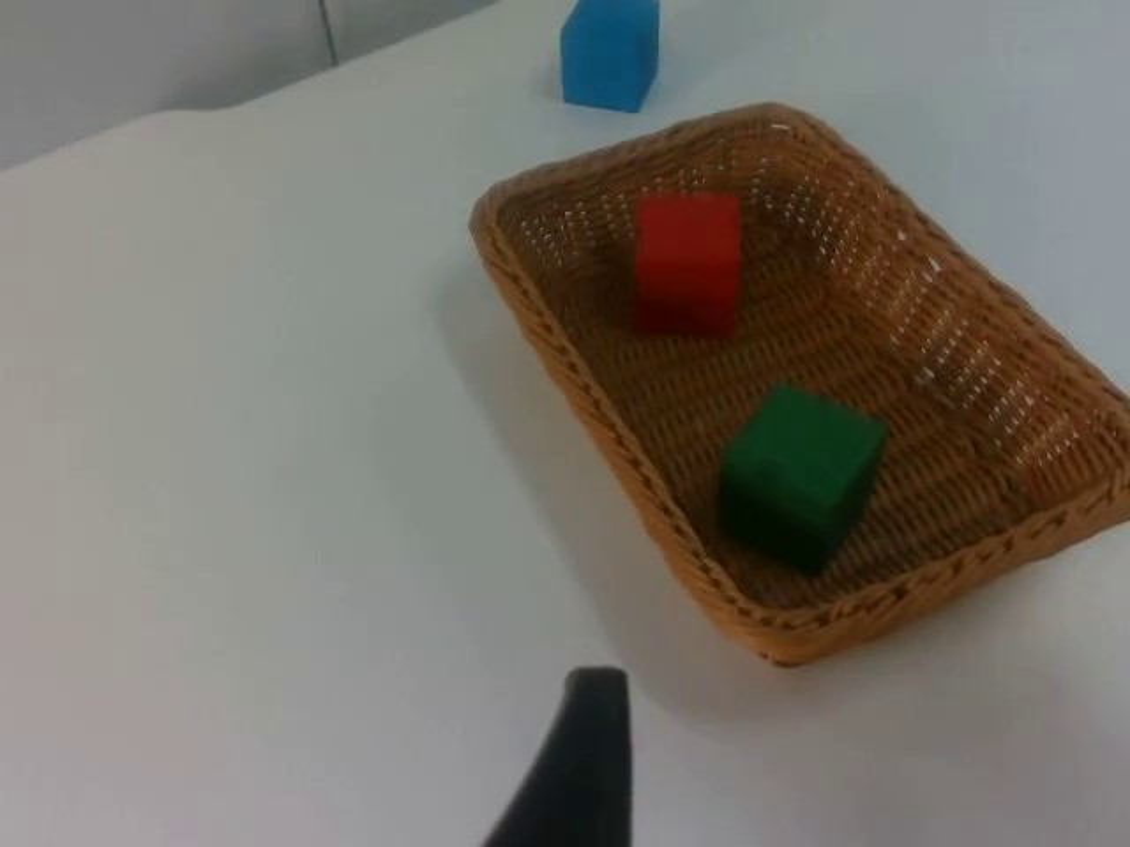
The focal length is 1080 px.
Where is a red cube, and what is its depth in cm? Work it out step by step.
Location: (685, 263)
Edges: (682, 334), (691, 194)
Size in the image = sqrt((691 - 682)^2 + (334 - 194)^2) = 140 px
Physical size: about 6.9 cm
Distance from the camera = focal length * physical size / size in the image = 1080 * 6.9 / 140 = 53.2 cm
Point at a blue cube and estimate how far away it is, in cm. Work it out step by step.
Location: (613, 50)
Edges: (560, 56), (657, 56)
Size in the image = 657 - 560 = 97 px
Physical size: about 6.2 cm
Distance from the camera = focal length * physical size / size in the image = 1080 * 6.2 / 97 = 69.0 cm
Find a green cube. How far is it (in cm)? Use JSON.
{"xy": [800, 473], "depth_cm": 42.1}
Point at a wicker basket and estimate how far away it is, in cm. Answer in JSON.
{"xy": [583, 380], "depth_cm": 45.9}
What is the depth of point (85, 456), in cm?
52.5
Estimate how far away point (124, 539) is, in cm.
49.2
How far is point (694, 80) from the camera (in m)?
0.714
